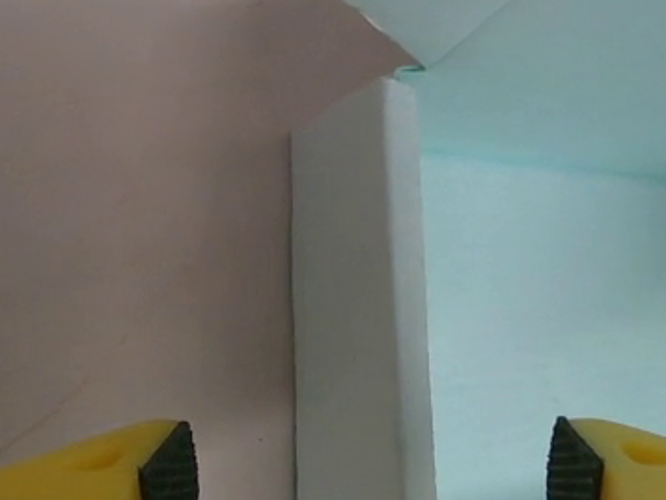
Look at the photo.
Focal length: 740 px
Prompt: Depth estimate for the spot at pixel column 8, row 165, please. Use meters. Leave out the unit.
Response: 0.128

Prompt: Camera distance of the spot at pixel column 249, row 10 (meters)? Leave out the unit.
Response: 0.153

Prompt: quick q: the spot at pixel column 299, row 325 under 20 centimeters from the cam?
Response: Yes

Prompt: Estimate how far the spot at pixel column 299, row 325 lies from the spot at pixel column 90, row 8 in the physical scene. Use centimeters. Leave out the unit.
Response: 7.3

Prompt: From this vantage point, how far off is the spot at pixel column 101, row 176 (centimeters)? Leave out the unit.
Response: 13.6

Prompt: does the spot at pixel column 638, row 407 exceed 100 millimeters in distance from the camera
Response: Yes

